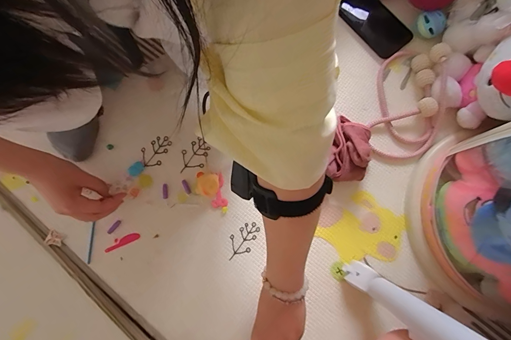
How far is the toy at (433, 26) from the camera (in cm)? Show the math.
Edge pixels: (416, 24), (446, 24)
Actual span across the line of sight ~ 5.4 cm
Span in pixels = 446 - 416 = 30 px
Focal length ~ 290 px
Depth = focal length * actual span / span in pixels = 290 * 5.4 / 30 = 52.2 cm
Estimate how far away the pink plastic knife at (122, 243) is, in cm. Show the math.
Edge pixels: (104, 250), (140, 234)
Actual span across the line of sight ~ 6.1 cm
Span in pixels = sqrt((140 - 104)**2 + (250 - 234)**2) = 39 px
Depth = focal length * actual span / span in pixels = 290 * 6.1 / 39 = 45.4 cm
